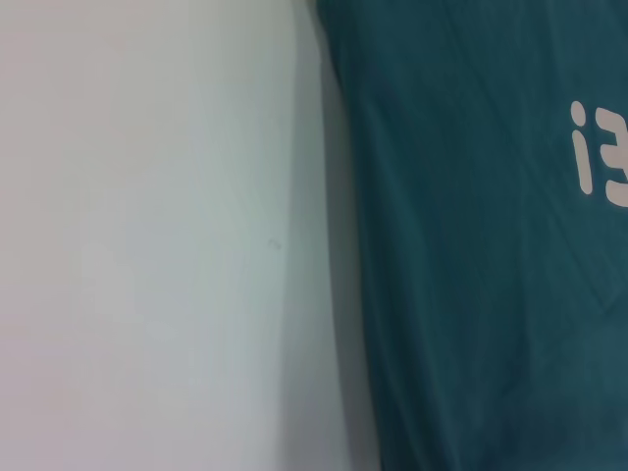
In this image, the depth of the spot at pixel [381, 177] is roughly 0.24 meters.
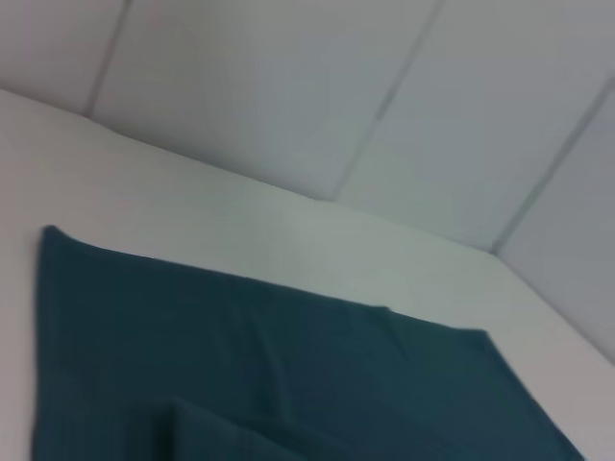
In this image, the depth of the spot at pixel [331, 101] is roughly 0.88 meters.
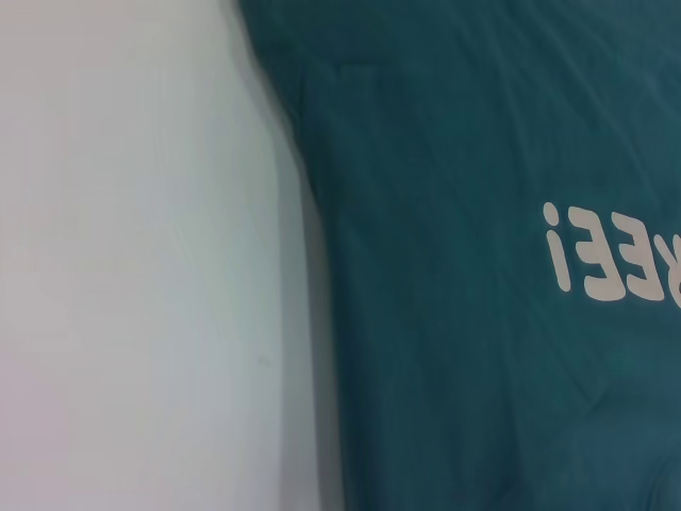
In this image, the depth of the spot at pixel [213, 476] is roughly 0.21 meters.
